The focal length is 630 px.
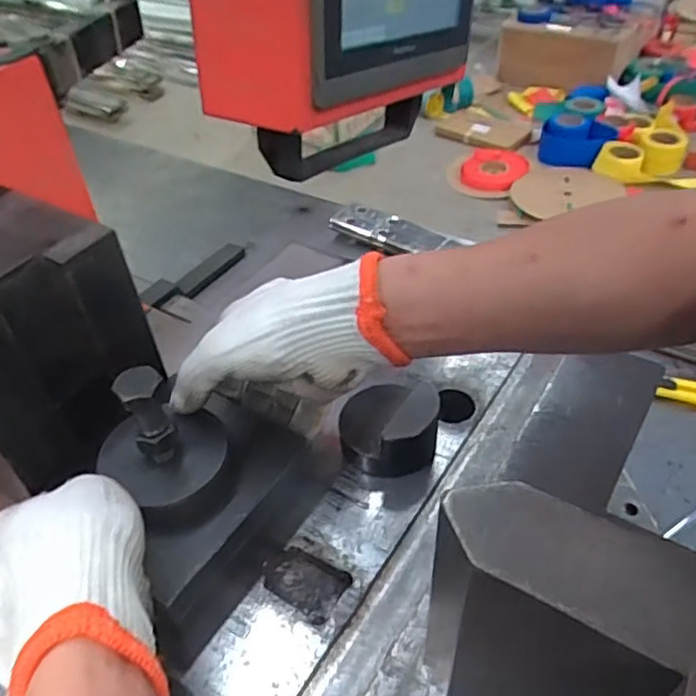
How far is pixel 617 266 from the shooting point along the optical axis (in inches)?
12.27

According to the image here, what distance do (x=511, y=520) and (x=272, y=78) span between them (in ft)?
1.081

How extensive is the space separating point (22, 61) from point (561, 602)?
1.407 ft

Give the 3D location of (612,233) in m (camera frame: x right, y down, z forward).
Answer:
(0.128, -0.055, 0.310)

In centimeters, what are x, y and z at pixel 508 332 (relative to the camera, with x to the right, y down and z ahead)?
(8.4, -0.8, 33.3)

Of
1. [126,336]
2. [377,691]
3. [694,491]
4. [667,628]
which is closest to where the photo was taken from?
[667,628]

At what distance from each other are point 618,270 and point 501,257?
5.6 centimetres

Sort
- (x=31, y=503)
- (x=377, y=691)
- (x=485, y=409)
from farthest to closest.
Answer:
(x=485, y=409), (x=377, y=691), (x=31, y=503)

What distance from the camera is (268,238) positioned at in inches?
36.59

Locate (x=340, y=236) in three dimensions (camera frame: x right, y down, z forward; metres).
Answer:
(-0.011, -0.157, 0.900)

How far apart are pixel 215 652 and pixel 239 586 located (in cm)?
4.0

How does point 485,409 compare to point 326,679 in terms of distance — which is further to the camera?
point 485,409

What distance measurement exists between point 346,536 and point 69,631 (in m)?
0.208

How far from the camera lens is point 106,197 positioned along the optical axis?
100.3cm

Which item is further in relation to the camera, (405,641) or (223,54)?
(223,54)

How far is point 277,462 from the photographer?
39.6 cm

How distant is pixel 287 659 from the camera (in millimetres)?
338

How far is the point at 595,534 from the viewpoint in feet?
0.706

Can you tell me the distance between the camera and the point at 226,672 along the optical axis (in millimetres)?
334

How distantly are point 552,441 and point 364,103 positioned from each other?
0.901 ft

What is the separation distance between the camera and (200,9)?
1.382 ft

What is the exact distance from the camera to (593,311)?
0.321 m

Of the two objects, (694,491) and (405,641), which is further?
(694,491)
